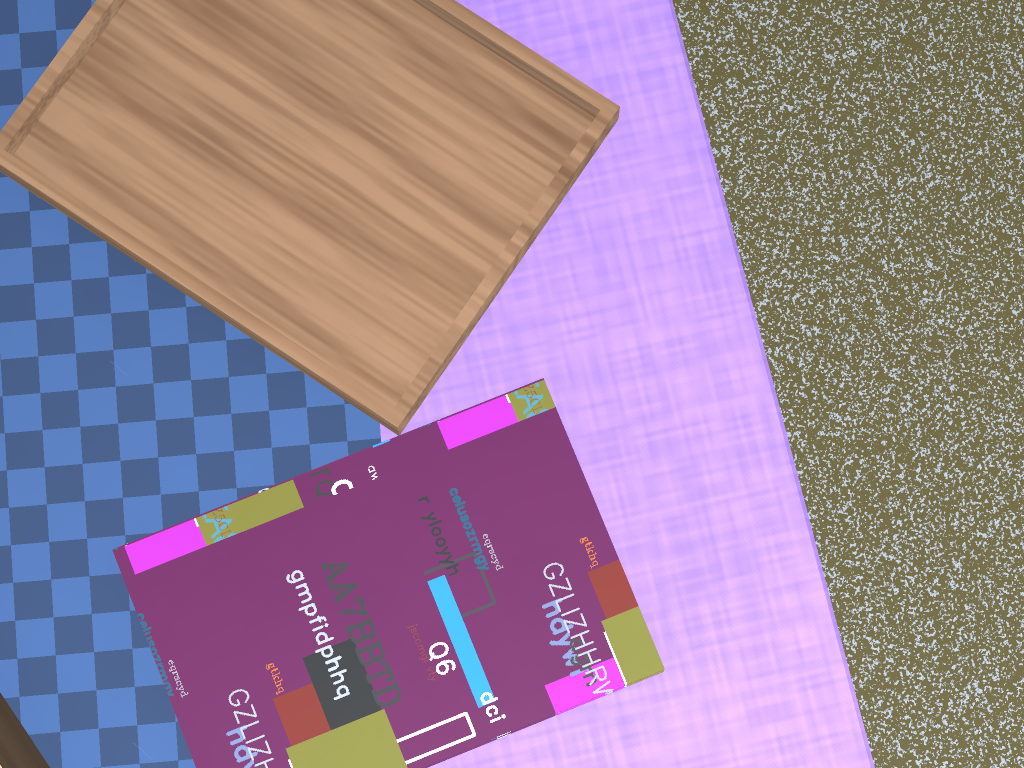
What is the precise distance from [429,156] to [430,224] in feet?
0.102

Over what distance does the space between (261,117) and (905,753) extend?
94.2 centimetres

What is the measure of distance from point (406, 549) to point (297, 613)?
0.178 ft

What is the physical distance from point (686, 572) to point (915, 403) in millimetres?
893

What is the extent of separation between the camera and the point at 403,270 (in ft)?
4.685

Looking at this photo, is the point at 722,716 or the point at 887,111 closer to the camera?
the point at 722,716

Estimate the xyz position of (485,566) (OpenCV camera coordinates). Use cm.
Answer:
(-1.1, 7.9, 139.5)

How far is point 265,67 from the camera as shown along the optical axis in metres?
1.447

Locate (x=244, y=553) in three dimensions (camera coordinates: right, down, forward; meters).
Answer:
(-0.115, 0.073, 1.396)

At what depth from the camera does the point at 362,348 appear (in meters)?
1.421

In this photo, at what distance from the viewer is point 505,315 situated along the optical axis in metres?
1.427

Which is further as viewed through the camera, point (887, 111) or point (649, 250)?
point (887, 111)

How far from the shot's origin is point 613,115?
1.425m

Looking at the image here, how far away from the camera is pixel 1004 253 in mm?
2292

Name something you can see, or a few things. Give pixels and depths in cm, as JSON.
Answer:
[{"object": "book", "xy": [393, 600], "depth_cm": 139.2}]

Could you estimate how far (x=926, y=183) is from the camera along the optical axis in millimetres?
2303

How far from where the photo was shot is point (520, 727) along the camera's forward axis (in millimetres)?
1381
